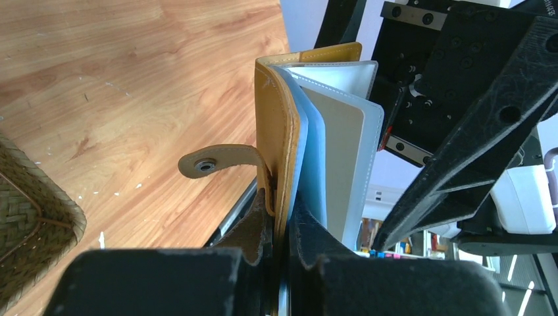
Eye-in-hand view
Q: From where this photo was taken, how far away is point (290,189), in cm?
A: About 9.8cm.
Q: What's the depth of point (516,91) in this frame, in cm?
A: About 12.2cm.
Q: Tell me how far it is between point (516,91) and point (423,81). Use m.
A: About 0.049m.
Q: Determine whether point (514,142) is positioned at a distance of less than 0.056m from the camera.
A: No.
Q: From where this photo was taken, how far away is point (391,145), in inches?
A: About 7.6in.
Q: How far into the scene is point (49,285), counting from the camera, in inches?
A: About 9.3in.
